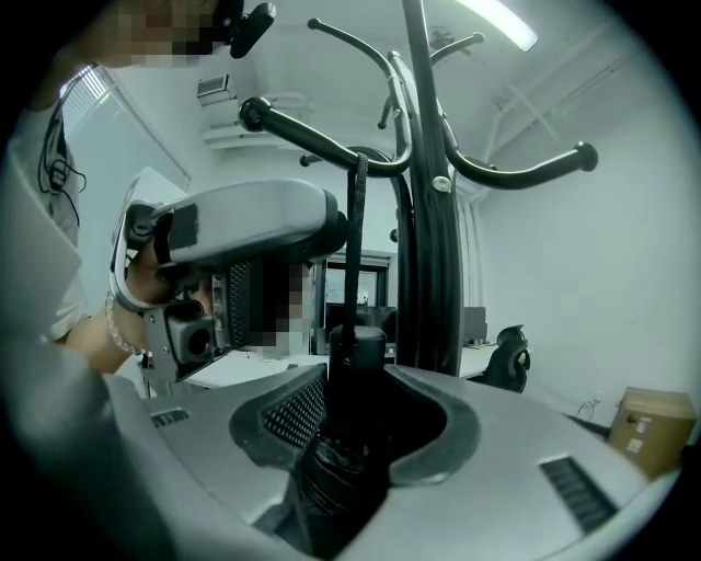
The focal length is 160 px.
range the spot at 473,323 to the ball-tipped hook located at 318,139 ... 229.4 cm
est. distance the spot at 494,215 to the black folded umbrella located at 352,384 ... 287.7 cm
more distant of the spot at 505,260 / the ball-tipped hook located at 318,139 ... the spot at 505,260
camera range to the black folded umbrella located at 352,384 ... 9.3 cm
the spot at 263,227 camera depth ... 5.5 cm
